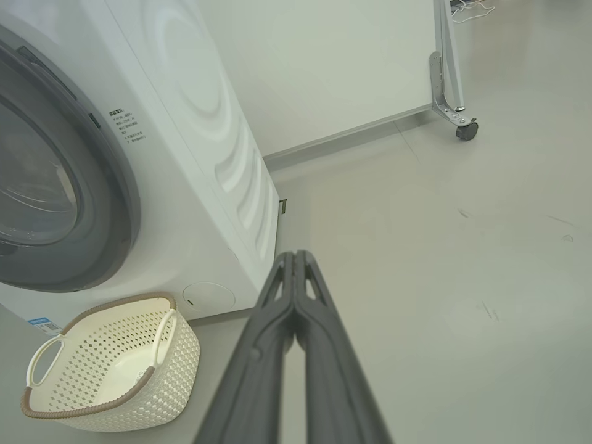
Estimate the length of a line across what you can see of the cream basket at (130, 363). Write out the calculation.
True span ≈ 30.4 cm
Opposite edges: (26, 386), (199, 349)
Span in the image = √((199 - 26)² + (386 - 349)²) = 177 px
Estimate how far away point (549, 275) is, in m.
0.517
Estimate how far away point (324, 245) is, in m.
0.767
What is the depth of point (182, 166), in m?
0.446
